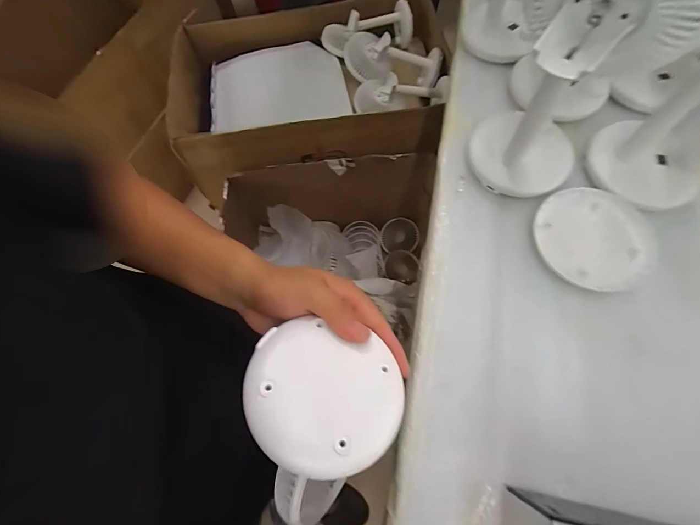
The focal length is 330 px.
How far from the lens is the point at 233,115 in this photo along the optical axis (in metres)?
0.974

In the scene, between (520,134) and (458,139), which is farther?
(458,139)

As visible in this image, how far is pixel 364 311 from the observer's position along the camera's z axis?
0.265 metres

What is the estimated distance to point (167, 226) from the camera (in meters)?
0.319

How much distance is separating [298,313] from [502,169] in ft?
0.887

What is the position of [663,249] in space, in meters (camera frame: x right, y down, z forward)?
(0.310, -0.013, 0.324)

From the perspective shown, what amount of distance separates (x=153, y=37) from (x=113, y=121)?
29.5cm

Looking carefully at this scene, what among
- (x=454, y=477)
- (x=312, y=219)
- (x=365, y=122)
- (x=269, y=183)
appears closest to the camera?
(x=454, y=477)

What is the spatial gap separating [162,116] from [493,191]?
3.461 feet

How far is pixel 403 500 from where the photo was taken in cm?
26.6

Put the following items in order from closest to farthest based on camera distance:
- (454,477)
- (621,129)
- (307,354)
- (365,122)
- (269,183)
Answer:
(307,354), (454,477), (621,129), (365,122), (269,183)

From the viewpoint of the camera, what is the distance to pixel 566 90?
375 mm

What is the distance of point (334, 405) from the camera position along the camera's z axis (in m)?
0.213

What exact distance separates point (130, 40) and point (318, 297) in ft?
3.765

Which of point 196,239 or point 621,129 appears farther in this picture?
point 621,129

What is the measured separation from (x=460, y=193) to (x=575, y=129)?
158 millimetres

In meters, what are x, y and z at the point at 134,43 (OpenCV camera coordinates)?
(-0.624, -0.635, 0.947)

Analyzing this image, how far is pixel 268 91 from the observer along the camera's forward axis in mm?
979

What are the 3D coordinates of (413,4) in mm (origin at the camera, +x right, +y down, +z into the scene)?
(186, -761, 966)

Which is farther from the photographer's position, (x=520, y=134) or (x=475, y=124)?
(x=475, y=124)

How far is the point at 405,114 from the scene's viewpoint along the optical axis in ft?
2.377

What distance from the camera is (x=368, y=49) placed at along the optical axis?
0.836 meters

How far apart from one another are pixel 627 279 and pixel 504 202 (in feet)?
0.440
